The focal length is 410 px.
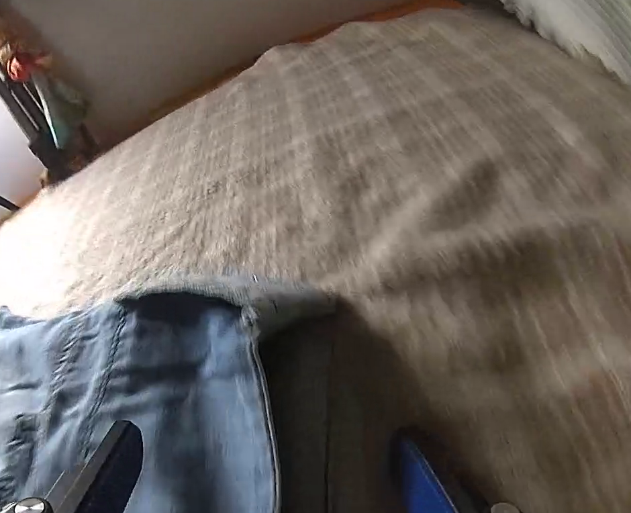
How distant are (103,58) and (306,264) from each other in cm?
43.4

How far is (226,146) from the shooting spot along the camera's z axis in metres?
0.308

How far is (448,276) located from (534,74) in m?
0.183

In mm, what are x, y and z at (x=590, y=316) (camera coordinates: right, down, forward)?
(95, 17, 118)

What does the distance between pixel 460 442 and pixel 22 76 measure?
0.527 meters

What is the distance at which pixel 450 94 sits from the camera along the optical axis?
24.5 centimetres

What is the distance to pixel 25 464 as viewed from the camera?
0.475 feet

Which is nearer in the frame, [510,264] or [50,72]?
[510,264]

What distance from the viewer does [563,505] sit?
83 mm

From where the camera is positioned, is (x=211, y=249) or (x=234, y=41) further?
(x=234, y=41)

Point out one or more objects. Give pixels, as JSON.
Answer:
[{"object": "jeans", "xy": [177, 387]}]

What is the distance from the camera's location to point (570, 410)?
0.100 meters

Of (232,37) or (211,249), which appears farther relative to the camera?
(232,37)

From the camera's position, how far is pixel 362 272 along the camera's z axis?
0.172 metres

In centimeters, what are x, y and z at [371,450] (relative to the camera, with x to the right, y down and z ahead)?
(1.9, 5.9, 11.7)

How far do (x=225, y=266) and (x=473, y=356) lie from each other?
13.3 centimetres

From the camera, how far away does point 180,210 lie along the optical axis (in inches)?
10.66

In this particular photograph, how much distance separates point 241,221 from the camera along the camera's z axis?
23.3 cm
